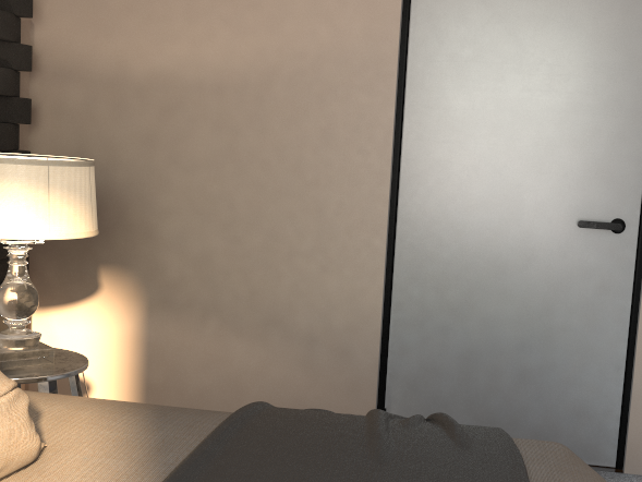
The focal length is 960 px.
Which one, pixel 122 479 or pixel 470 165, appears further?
pixel 470 165

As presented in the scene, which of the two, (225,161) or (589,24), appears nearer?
(589,24)

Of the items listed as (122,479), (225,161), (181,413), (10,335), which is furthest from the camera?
(225,161)

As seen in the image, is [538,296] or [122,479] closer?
[122,479]

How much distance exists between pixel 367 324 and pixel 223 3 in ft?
4.48

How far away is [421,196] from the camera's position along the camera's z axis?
3.76 metres

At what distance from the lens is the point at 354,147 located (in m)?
3.75

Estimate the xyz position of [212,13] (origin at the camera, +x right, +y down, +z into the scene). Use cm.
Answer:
(-42, -88, 382)

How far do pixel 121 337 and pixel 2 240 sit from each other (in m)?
1.14

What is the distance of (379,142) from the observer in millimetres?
3725

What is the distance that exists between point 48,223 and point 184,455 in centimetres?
125

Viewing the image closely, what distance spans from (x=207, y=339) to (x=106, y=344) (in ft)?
1.41

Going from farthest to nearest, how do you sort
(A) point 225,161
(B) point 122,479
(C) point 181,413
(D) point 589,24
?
(A) point 225,161 > (D) point 589,24 > (C) point 181,413 > (B) point 122,479

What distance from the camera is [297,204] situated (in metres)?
3.81

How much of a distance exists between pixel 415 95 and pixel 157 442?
7.26 feet

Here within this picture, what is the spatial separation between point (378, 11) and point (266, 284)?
115 cm

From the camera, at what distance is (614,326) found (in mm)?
3650

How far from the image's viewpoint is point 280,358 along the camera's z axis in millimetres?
3884

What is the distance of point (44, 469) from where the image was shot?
168 centimetres

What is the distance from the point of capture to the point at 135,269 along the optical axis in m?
3.98

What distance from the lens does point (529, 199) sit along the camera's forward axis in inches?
145

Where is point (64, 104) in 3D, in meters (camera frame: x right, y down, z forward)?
(-1.01, -0.54, 3.97)

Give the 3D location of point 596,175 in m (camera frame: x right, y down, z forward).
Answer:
(1.06, -0.25, 3.62)
